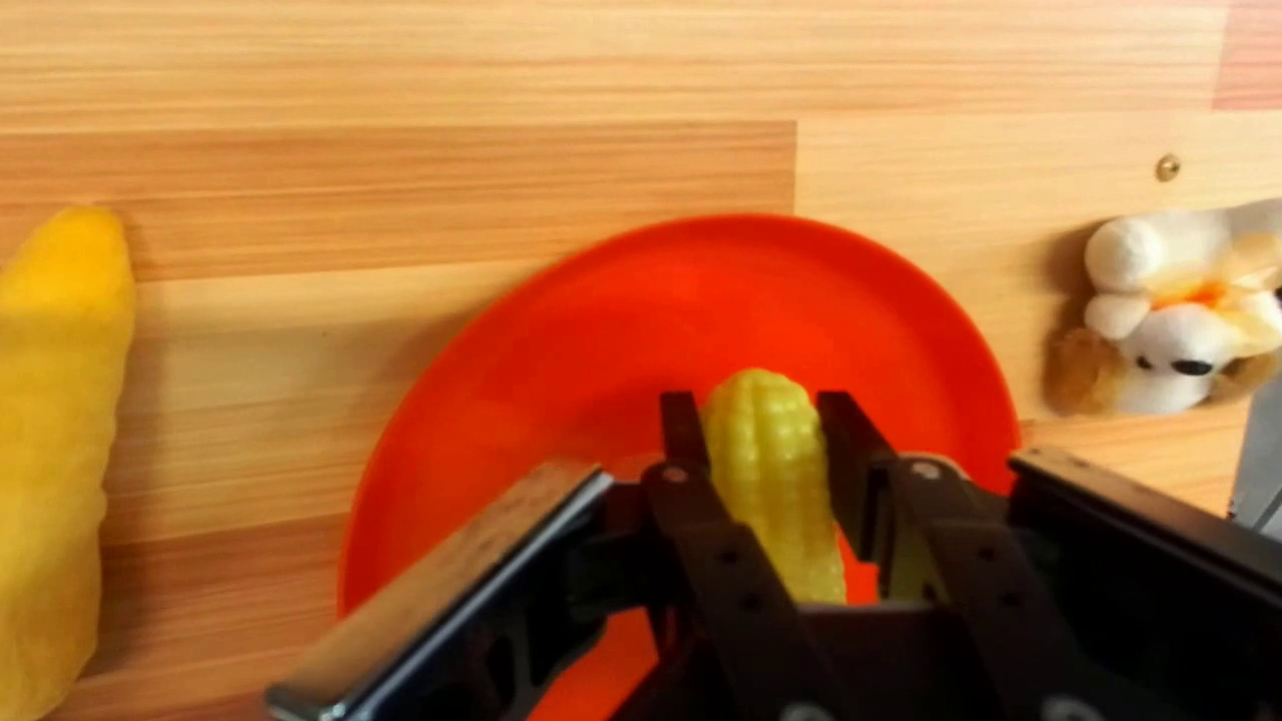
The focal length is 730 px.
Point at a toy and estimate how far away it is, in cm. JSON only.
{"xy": [1181, 321], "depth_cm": 21.3}
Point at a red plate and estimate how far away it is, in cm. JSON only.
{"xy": [481, 421], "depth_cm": 19.1}
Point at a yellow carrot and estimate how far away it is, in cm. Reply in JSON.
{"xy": [56, 421], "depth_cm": 15.0}
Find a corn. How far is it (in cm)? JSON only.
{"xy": [772, 472], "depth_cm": 16.0}
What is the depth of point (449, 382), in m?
0.185
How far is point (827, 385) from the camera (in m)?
0.215
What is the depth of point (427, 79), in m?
0.167
